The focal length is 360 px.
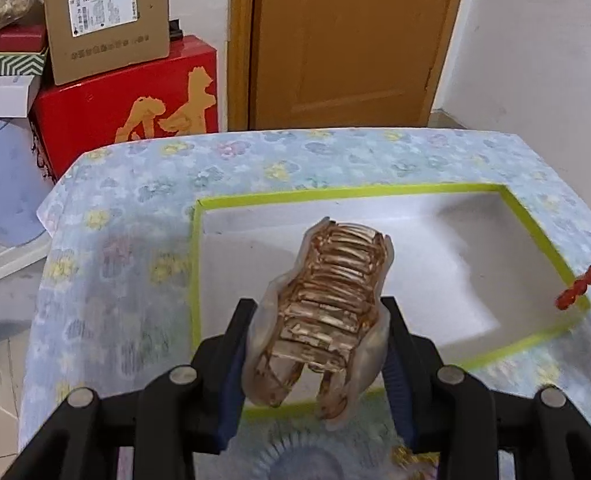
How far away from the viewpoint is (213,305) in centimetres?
22.6

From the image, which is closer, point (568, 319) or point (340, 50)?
point (568, 319)

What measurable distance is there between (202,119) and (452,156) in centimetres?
57.4

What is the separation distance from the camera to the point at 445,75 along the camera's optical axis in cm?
130.7

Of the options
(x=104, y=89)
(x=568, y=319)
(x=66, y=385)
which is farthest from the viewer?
(x=104, y=89)

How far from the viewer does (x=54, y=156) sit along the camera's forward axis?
0.583 meters

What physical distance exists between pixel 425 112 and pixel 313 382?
1.477 metres

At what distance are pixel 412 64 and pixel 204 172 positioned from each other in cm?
115.5

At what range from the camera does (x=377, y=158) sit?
0.362 m

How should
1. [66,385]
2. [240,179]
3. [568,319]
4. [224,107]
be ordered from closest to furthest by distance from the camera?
[66,385] < [568,319] < [240,179] < [224,107]

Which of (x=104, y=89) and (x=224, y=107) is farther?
(x=224, y=107)

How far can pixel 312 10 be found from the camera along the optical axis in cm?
81.4

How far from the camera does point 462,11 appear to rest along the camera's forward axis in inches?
42.61

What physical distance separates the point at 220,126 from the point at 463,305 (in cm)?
89.7

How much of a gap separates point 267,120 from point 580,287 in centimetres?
96.4

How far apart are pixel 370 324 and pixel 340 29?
1032 millimetres

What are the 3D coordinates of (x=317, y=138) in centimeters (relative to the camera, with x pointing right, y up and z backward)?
(2.3, 11.1, -37.7)

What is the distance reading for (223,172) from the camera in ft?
1.063

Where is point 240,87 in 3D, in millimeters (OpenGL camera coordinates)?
(-155, 417, -905)

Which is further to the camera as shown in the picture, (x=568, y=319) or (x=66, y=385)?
(x=568, y=319)

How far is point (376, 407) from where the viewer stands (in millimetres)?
186

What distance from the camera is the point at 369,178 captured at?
33.5 cm

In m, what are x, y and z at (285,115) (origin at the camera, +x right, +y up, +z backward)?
(-0.031, 0.378, -1.031)
